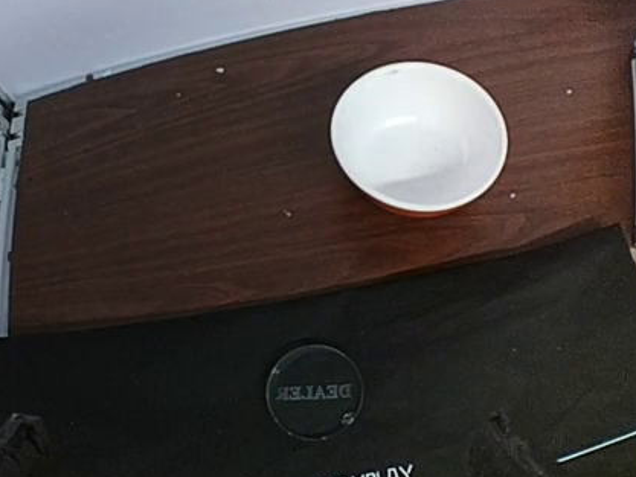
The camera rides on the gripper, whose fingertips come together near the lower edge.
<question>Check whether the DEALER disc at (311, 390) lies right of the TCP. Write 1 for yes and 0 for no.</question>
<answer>1</answer>
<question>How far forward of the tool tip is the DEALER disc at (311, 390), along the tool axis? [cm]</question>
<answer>15.8 centimeters</answer>
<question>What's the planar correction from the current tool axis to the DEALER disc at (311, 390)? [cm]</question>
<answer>right 3.2 centimeters, then down 15.0 centimeters</answer>
